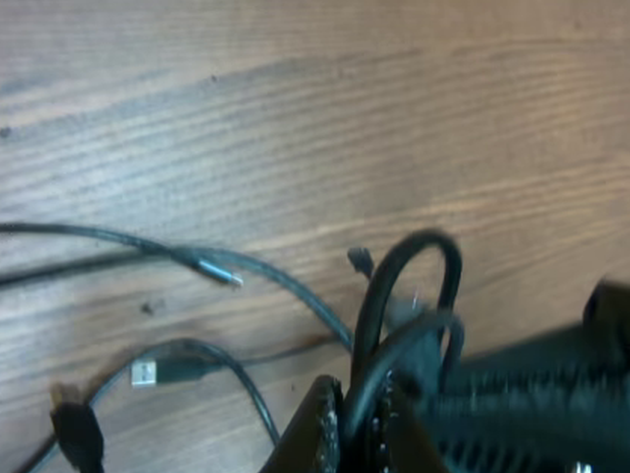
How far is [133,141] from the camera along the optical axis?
302 millimetres

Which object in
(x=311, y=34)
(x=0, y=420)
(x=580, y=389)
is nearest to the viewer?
(x=580, y=389)

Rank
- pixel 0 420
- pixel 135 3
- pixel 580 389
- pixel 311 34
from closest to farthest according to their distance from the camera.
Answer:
pixel 580 389, pixel 0 420, pixel 135 3, pixel 311 34

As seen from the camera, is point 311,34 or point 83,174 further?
point 311,34

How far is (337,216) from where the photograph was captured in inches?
13.57

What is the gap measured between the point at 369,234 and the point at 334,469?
0.920 feet

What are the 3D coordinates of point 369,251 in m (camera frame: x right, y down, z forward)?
(0.040, 0.011, 0.351)

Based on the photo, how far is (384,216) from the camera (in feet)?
1.173

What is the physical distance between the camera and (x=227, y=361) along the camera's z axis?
12.15 inches

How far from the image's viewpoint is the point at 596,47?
45.7 cm

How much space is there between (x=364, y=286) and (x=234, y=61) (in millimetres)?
175

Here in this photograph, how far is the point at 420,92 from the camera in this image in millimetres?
377

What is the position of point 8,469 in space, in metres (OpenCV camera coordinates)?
(-0.156, 0.119, 0.268)

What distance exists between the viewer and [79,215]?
0.289 metres

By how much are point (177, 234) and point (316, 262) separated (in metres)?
0.091

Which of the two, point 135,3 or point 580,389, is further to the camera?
point 135,3

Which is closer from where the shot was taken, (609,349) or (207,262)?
(609,349)

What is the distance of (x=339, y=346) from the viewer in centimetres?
33.7

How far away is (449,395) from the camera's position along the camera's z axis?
0.462 feet

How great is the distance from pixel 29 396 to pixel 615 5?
1.956 ft

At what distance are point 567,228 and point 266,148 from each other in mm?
281

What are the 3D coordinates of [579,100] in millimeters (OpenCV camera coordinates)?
(252, -130, 442)

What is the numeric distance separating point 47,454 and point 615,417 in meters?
0.275
